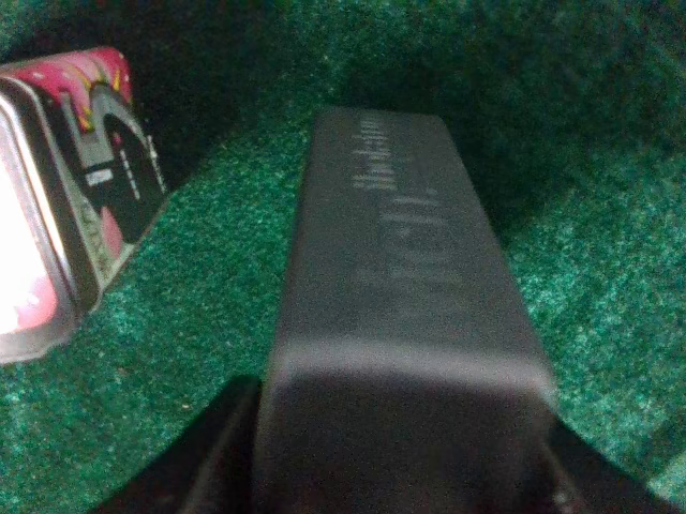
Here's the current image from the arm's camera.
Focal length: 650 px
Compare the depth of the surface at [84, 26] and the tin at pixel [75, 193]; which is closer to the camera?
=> The tin at pixel [75, 193] sits closer.
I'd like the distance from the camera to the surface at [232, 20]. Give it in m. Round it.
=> It's about 0.16 meters away.
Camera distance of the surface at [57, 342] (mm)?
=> Approximately 105 millimeters.
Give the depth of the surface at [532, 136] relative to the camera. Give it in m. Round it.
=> I'd say 0.18 meters.
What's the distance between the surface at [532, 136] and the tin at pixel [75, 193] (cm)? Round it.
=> Roughly 12 centimeters.
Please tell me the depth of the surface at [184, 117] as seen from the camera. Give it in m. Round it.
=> The surface at [184, 117] sits about 0.17 meters away.
